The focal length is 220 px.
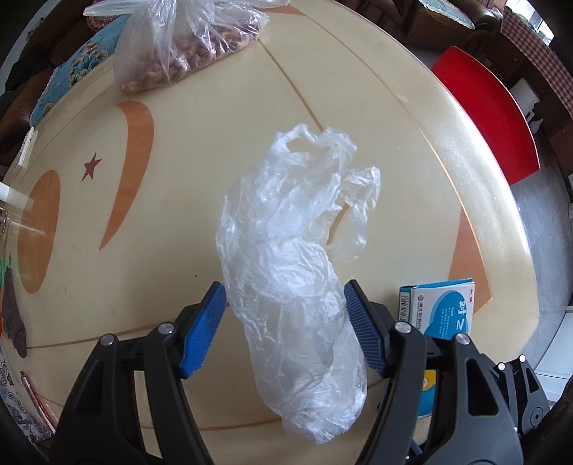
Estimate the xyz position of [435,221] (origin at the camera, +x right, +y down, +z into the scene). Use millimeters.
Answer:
(121, -7, 150)

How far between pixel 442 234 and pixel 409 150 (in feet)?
0.258

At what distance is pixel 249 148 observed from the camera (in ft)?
0.547

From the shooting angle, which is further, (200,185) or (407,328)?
(200,185)

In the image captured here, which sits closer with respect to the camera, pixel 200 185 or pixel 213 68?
pixel 200 185

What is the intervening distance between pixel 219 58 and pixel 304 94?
126mm

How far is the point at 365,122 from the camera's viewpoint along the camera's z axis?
171 millimetres

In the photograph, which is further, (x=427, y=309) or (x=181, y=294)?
(x=181, y=294)

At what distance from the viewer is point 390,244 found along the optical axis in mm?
147

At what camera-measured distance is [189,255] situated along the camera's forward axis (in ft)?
0.488

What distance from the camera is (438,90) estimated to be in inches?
7.37

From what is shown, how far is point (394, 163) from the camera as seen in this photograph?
0.531ft

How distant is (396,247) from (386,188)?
0.046 meters

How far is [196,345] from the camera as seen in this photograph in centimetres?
7.2

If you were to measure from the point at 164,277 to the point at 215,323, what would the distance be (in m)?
0.076

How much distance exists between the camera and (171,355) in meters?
0.062

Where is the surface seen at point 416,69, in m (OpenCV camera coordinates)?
(0.173, -0.216, 0.196)
